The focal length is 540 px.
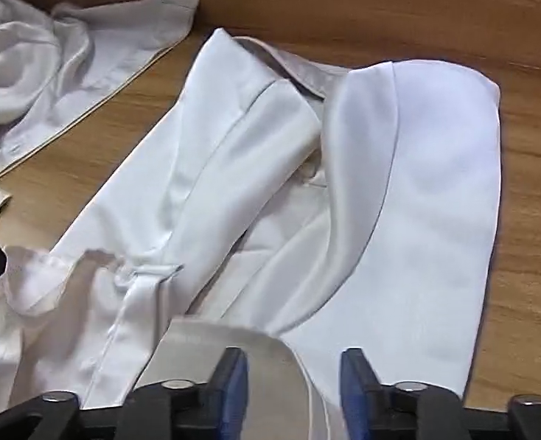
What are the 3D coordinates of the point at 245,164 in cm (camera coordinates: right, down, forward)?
(-1.5, -3.3, 33.2)

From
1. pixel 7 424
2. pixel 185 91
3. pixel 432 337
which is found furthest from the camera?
pixel 185 91

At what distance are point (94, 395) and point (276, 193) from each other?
0.510 feet

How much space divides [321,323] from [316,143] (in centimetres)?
12.2

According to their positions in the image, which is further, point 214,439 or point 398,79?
point 398,79

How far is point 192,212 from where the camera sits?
32.3 centimetres

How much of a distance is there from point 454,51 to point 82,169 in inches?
11.76

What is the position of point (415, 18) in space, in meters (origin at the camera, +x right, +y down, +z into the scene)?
(0.111, -0.156, 0.398)

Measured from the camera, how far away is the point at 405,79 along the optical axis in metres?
0.315

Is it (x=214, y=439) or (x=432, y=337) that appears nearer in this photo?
(x=214, y=439)

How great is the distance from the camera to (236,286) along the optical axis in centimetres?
29.1

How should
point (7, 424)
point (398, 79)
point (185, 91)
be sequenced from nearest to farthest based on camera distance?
point (7, 424), point (398, 79), point (185, 91)

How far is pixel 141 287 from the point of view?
0.969 feet

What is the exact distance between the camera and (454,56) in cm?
40.5

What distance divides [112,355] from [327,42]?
30.4 cm

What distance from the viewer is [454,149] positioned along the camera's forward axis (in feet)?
0.998

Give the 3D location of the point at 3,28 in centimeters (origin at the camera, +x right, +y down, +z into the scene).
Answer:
(-26.3, -18.9, 47.7)

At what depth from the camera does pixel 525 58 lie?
1.240 feet

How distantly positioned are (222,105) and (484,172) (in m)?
0.174

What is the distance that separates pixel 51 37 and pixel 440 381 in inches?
18.49

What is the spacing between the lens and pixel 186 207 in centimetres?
32.6

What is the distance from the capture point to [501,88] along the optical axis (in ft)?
1.220

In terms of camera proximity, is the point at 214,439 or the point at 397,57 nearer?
the point at 214,439
